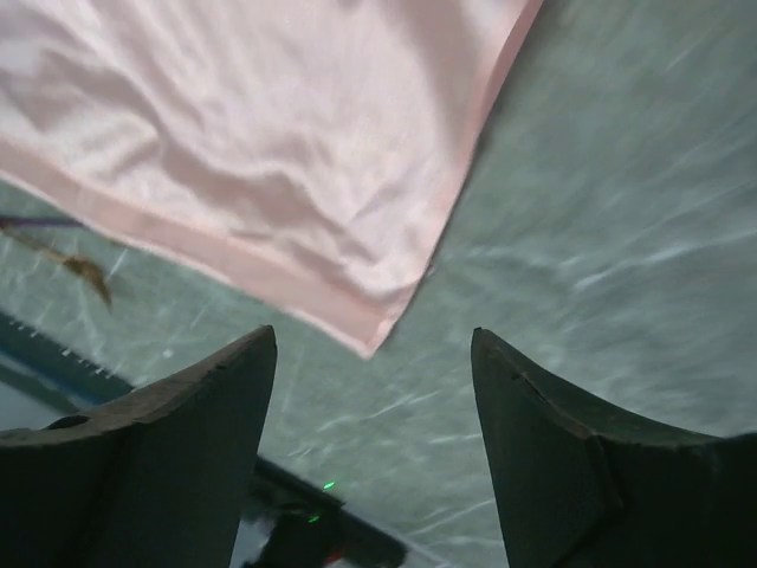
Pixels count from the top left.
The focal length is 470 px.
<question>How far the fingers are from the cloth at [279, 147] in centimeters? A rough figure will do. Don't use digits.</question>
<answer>seventeen centimetres</answer>
